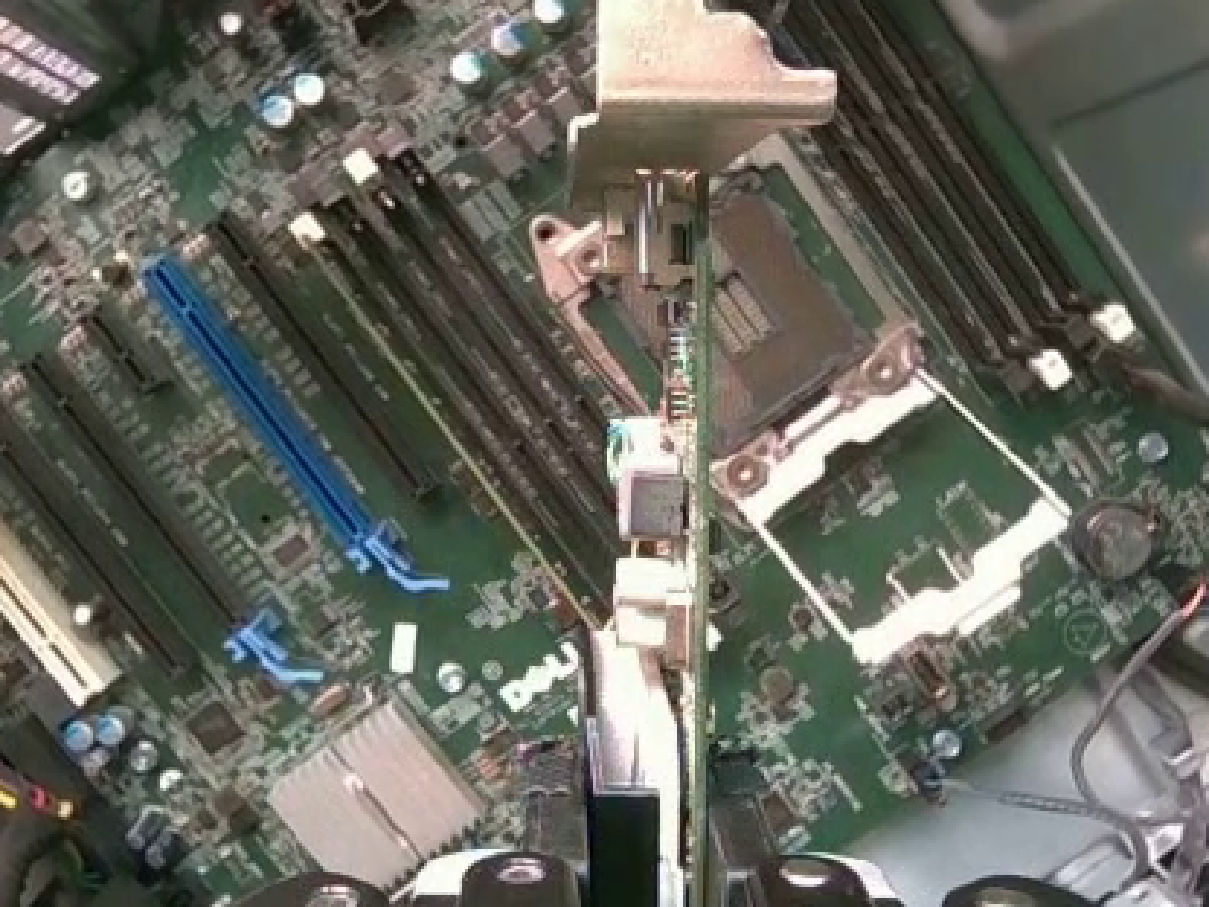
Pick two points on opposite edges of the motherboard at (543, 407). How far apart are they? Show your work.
True span ≈ 30.4 cm
Edge pixels: (71, 752), (983, 88)
Apparent span = √((983 − 71)² + (752 − 88)²) = 1128 px
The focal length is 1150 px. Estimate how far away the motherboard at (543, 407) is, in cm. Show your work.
Depth = focal length × true span / apparent span = 1150 × 30.4 / 1128 = 31.0 cm
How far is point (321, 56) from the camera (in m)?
0.299
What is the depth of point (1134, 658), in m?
0.309
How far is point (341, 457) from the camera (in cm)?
30.8
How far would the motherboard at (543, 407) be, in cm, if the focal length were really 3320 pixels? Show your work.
Depth = focal length × true span / apparent span = 3320 × 30.4 / 1128 = 89.5 cm
